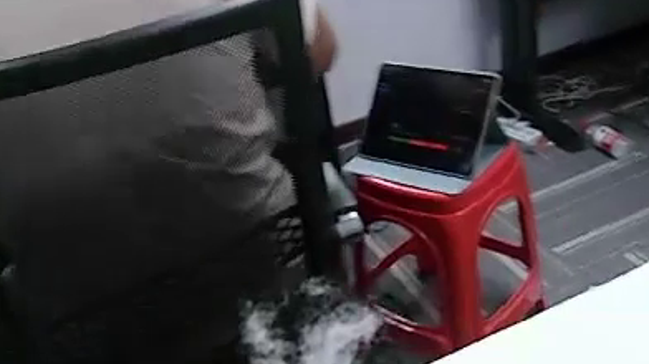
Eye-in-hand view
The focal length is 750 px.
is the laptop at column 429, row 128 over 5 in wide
yep
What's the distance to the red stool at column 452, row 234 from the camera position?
~132.8 cm
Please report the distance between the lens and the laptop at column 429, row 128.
~137.5 cm
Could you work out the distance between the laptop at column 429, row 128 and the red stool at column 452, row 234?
~20.4 cm
